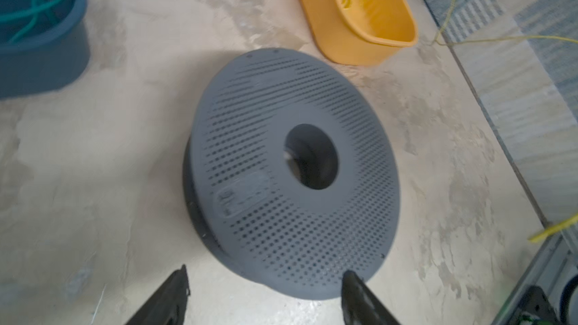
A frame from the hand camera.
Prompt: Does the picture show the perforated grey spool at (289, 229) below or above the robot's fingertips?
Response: above

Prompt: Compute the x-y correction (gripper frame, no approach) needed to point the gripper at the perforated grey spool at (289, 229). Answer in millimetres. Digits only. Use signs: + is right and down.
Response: [19, 30]

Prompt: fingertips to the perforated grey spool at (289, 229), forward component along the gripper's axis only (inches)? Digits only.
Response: 2.4

